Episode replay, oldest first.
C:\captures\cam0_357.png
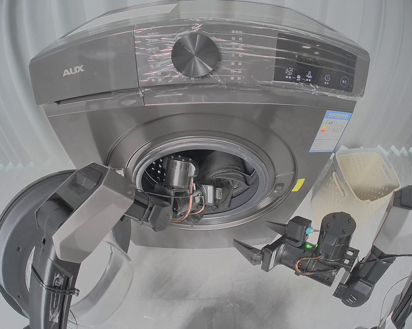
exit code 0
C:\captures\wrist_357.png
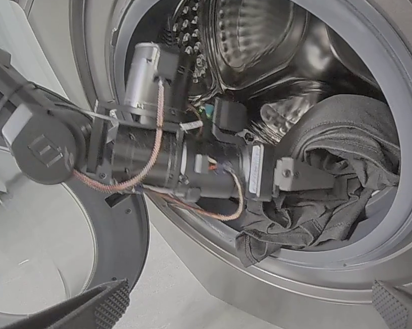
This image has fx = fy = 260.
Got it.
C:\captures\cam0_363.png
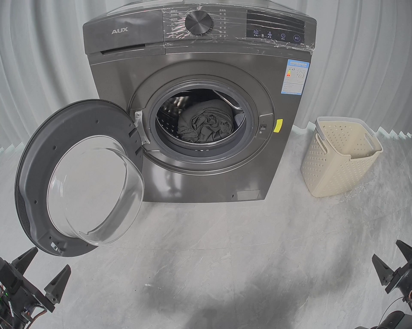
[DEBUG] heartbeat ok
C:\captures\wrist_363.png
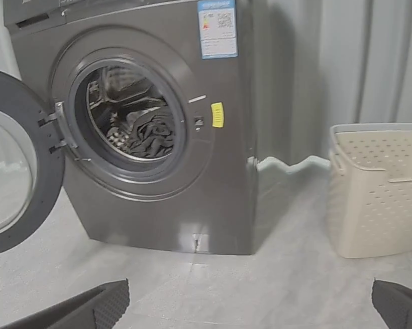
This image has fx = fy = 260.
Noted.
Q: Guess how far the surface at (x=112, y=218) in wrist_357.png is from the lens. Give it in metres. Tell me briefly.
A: Estimated at 0.368 m.
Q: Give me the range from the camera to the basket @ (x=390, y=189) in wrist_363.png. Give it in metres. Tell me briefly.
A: I'd estimate 0.548 m.
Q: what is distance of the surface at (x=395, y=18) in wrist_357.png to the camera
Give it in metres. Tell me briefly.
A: It's about 0.094 m away.
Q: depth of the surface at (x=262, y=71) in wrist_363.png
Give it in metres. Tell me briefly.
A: That's 0.993 m.
